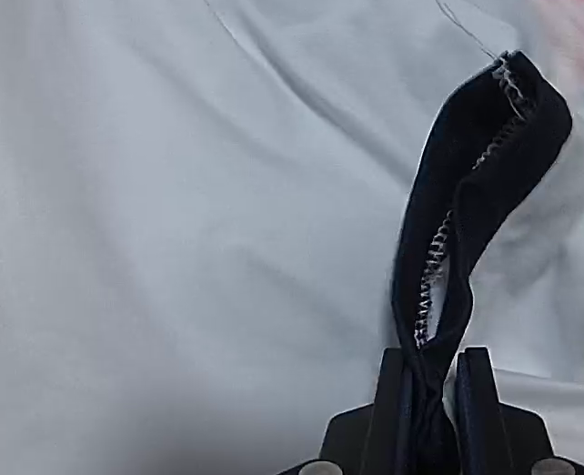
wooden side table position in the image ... not found
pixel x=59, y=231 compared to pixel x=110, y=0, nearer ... pixel x=59, y=231
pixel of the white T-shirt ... x=62, y=90
